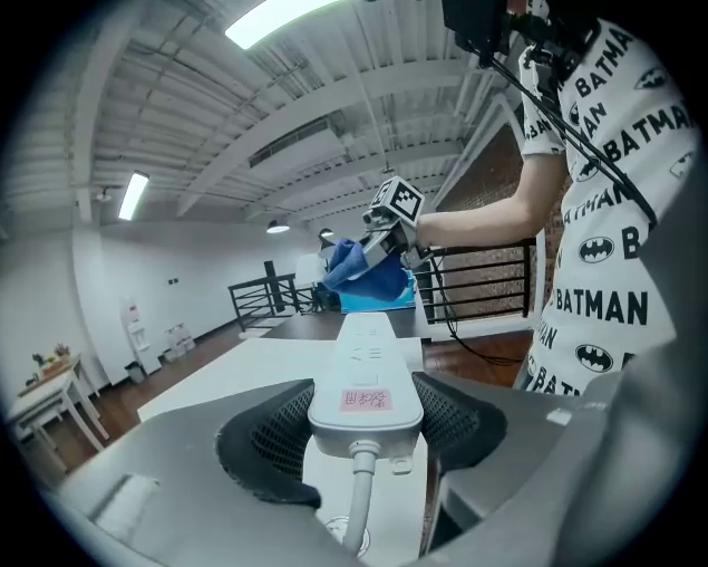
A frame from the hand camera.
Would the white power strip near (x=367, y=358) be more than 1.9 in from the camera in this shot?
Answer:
yes
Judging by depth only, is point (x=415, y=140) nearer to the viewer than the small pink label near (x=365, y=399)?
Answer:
no
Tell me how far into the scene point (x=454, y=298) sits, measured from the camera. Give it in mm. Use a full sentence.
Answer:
Relative to the camera, point (x=454, y=298) sits at a depth of 1733 mm.
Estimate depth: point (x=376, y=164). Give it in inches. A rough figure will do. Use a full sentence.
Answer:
Looking through the camera, point (x=376, y=164) is about 114 in away.
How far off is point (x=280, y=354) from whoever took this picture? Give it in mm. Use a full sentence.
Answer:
The camera sees point (x=280, y=354) at a depth of 576 mm.
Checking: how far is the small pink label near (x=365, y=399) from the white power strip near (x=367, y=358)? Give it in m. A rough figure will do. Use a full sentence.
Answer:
The segment joining the small pink label near (x=365, y=399) and the white power strip near (x=367, y=358) has a length of 0.03 m.
